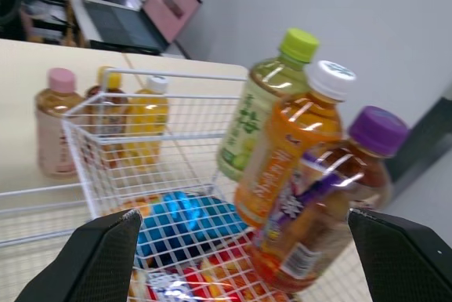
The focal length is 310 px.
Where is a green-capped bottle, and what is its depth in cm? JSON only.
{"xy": [276, 78], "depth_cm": 28.6}
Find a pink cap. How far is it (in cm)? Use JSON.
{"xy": [60, 78], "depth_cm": 37.3}
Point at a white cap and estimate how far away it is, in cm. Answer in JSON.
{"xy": [330, 78], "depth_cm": 22.6}
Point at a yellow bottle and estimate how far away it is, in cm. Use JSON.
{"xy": [147, 119], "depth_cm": 45.0}
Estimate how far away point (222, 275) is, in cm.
34.5
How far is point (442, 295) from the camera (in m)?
0.062
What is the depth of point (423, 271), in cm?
6.7
